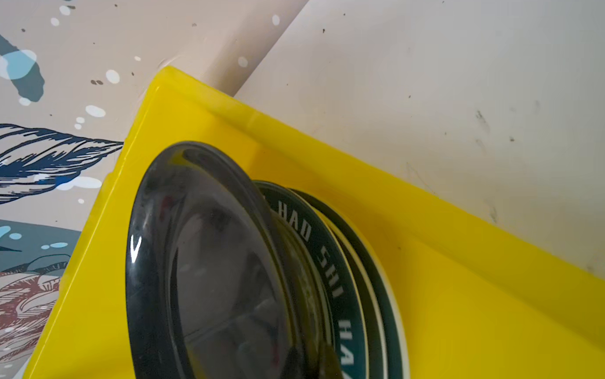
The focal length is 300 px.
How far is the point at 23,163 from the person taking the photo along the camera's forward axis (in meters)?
0.290

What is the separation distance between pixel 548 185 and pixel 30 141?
0.396 meters

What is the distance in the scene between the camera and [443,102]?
182 millimetres

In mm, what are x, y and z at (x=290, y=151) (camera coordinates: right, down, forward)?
(-4, -14, 116)

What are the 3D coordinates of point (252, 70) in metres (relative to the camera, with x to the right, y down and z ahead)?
(-0.053, -0.119, 0.319)

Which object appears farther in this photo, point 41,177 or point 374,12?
point 41,177

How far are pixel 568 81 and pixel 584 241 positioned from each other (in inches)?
2.98

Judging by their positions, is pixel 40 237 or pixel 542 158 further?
pixel 40 237

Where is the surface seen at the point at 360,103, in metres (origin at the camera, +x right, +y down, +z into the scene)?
(0.043, -0.059, 0.216)

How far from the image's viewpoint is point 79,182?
1.069 ft

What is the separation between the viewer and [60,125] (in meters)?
0.280

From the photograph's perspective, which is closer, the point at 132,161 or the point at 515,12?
the point at 515,12

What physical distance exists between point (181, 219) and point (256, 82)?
0.185 metres

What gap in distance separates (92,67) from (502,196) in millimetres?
319

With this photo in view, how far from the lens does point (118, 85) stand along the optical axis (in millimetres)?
277

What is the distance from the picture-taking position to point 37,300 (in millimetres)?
418

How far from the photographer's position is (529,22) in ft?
0.535

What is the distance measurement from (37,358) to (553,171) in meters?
0.346

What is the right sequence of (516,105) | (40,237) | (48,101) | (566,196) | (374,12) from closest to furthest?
(566,196) → (516,105) → (374,12) → (48,101) → (40,237)

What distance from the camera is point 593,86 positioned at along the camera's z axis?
5.53 inches

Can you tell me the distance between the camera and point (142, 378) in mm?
149

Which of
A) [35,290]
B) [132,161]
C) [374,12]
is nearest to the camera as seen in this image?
[132,161]

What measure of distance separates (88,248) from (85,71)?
0.474 feet
